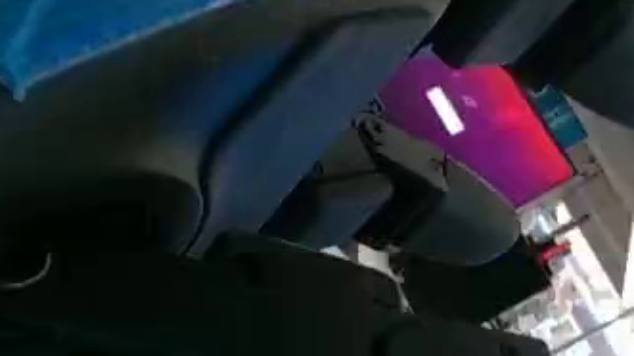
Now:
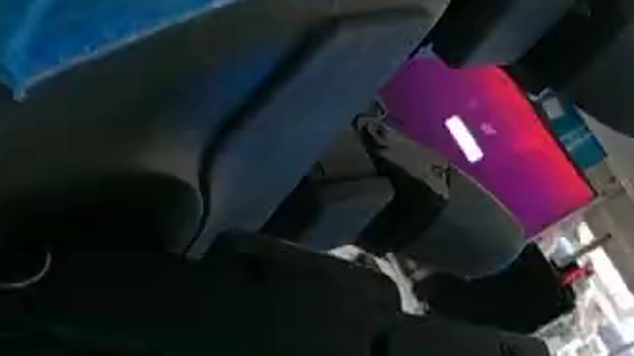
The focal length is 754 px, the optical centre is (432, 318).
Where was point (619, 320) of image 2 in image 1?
[594, 301]
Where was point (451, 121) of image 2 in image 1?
[432, 93]
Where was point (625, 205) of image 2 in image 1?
[603, 186]
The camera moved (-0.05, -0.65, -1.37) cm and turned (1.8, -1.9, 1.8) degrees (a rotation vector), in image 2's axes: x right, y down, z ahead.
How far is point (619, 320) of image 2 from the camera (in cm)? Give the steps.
Same point in image 1: (594, 301)
Lens distortion: small
Corrected for the turn = (594, 301) rotated by (-1.8, 1.9, -1.8) degrees = (620, 319)
Shift in x = 620 - 619 = 1 px, too small to triangulate
Depth ≈ 494.7 cm
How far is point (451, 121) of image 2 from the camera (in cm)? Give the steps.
Same point in image 1: (432, 93)
Lens distortion: small
Corrected for the turn = (432, 93) rotated by (-1.8, 1.9, -1.8) degrees = (450, 118)
Shift in y = 118 - 121 = -3 px, too small to triangulate
Depth ≈ 173.9 cm
